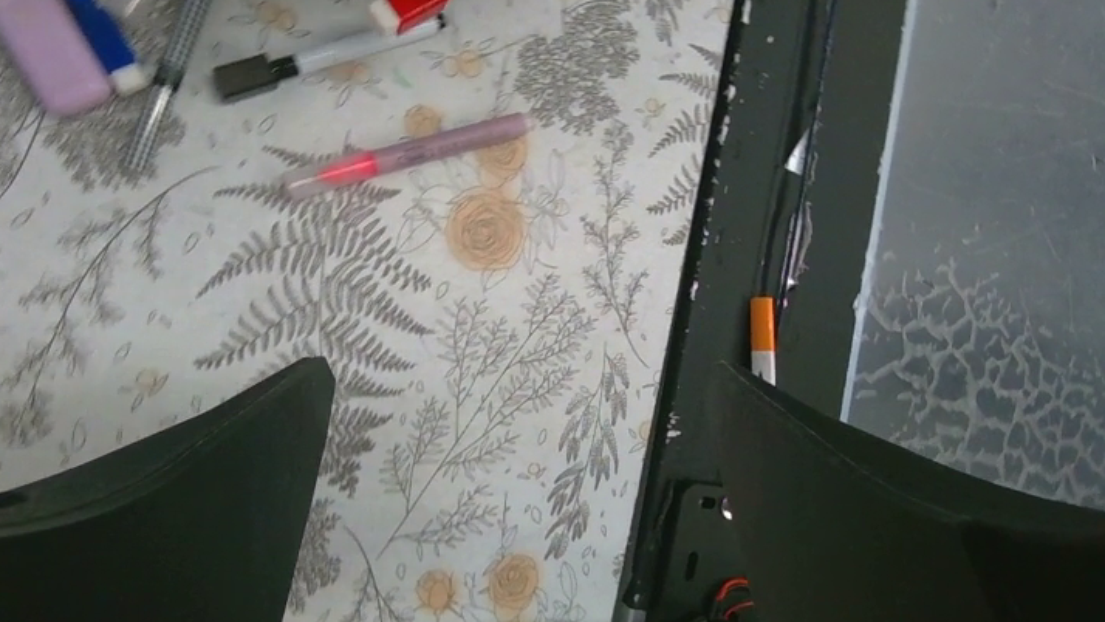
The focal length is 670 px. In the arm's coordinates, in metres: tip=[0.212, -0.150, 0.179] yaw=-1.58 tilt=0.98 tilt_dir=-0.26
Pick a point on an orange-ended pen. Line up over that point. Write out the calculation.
Orange-ended pen: at (762, 302)
Where the gripper would land: (394, 351)
Gap right in the image ≈ 0.205 m
Gap up in the image ≈ 0.027 m
Image right, in the arm's axes = (cos(yaw), sin(yaw)) = (cos(-1.58), sin(-1.58)) = (-0.009, -1.000)
Image up, in the arm's axes = (-sin(yaw), cos(yaw)) = (1.000, -0.009)
Move = gap right × image right + gap up × image up = 0.205 × (-0.009, -1.000) + 0.027 × (1.000, -0.009) = (0.025, -0.205) m
Target = tip + move = (0.212, -0.150) + (0.025, -0.205) = (0.237, -0.355) m
Length of the move = √(0.025² + (-0.205)²) = 0.207 m
Lined up before the move (within 0.02 m)? 0.207 ≥ 0.02, so no
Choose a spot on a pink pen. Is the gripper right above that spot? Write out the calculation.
Pink pen: at (61, 82)
Where the gripper would land: (394, 351)
Gap right in the image ≈ -0.129 m
Gap up in the image ≈ 0.100 m
Image right, in the arm's axes = (cos(yaw), sin(yaw)) = (cos(-1.58), sin(-1.58)) = (-0.009, -1.000)
Image up, in the arm's axes = (-sin(yaw), cos(yaw)) = (1.000, -0.009)
Move = gap right × image right + gap up × image up = -0.129 × (-0.009, -1.000) + 0.100 × (1.000, -0.009) = (0.101, 0.128) m
Target = tip + move = (0.212, -0.150) + (0.101, 0.128) = (0.313, -0.022) m
Length of the move = √(0.101² + 0.128²) = 0.163 m
Lined up (within 0.02 m)? 0.163 ≥ 0.02, so no
